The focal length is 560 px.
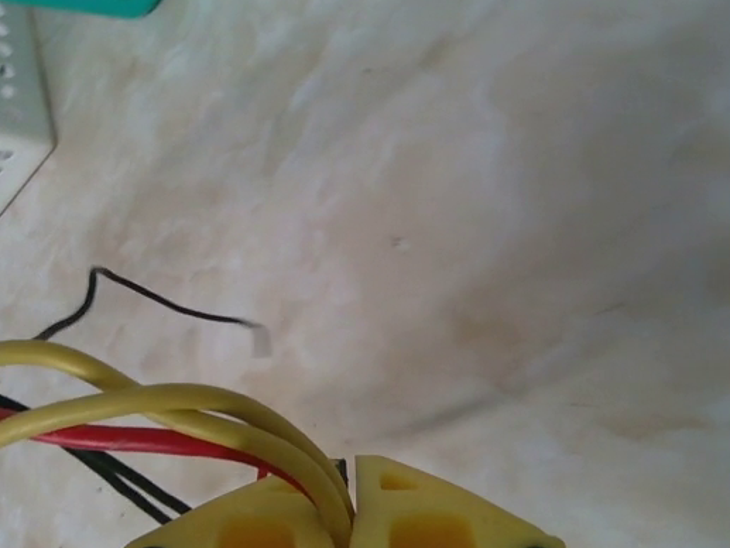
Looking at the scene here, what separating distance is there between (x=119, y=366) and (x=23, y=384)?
99mm

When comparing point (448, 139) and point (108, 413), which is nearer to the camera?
point (108, 413)

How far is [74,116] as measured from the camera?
0.959 feet

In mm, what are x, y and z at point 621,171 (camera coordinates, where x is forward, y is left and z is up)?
(136, -62, 25)

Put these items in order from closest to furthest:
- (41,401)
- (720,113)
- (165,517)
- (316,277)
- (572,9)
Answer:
1. (720,113)
2. (572,9)
3. (316,277)
4. (165,517)
5. (41,401)

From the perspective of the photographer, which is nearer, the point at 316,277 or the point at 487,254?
the point at 487,254

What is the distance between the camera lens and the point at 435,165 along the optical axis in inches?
6.50

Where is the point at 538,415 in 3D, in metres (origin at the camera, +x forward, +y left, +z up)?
(0.143, -0.044, -0.036)

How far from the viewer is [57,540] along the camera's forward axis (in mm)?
275

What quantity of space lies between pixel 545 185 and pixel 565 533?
8.7 centimetres

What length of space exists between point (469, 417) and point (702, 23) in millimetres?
111

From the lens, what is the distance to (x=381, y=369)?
17.1 centimetres

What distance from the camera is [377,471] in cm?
8.4

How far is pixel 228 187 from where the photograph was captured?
0.712ft

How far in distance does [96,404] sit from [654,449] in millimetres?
119

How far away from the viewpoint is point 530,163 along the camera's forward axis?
149 mm

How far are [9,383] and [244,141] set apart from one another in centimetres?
22.5

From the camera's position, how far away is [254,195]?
20.8cm

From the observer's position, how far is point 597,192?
5.47 inches

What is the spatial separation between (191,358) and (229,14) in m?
0.141

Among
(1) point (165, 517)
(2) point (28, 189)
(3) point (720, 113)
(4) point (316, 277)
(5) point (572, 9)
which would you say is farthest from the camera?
(2) point (28, 189)

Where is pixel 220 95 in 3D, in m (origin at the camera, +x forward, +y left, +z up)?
(0.223, 0.059, 0.073)

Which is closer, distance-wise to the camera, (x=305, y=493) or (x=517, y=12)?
(x=305, y=493)
